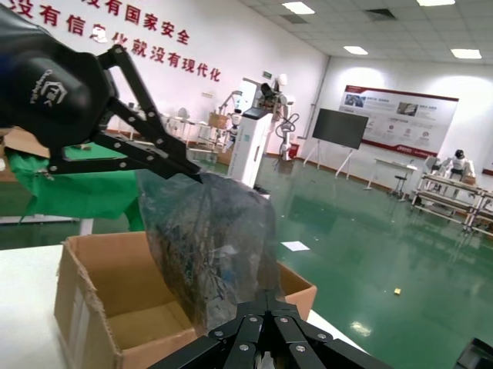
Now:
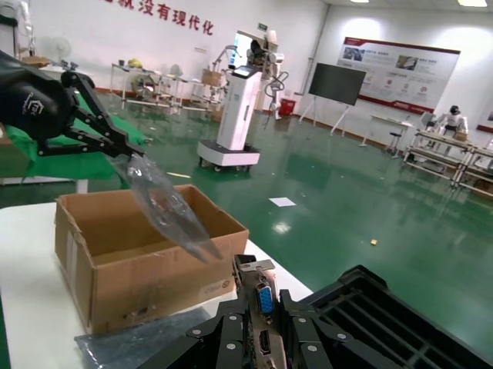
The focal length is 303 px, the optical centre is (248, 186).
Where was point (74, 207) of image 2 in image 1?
[84, 253]
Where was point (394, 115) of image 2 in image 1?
[398, 159]
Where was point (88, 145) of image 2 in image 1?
[129, 159]
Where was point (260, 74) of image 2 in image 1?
[271, 115]
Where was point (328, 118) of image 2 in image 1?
[332, 161]
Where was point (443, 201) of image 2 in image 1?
[456, 246]
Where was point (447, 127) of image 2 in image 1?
[452, 170]
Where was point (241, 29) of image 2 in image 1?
[246, 76]
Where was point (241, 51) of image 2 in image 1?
[247, 96]
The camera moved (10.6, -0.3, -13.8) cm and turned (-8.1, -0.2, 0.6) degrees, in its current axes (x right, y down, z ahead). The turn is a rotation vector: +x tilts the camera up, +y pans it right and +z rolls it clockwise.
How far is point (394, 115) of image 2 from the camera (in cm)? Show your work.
Same point in image 1: (398, 159)
Lens distortion: small
Without the rotation = (398, 159) rotated by (8.1, 0.2, -0.6) degrees = (402, 113)
Parallax in x = 402 − 394 = 8 px, too small to triangulate
Estimated depth ≈ 661.6 cm
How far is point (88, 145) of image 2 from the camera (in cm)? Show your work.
Same point in image 1: (129, 159)
Lens distortion: small
Without the rotation = (129, 159) rotated by (8.1, 0.2, -0.6) degrees = (127, 116)
Parallax in x = 127 − 88 = 39 px
Pixels from centre = 127 − 248 = -121 px
Depth = (focal length × move right − pixels from centre × move ahead) ÷ parallax = (303 × 10.6 − (-121) × (-13.8)) ÷ 39 = (3211.8 − 1669.8) ÷ 39 = 1542 ÷ 39 = 39.5 cm
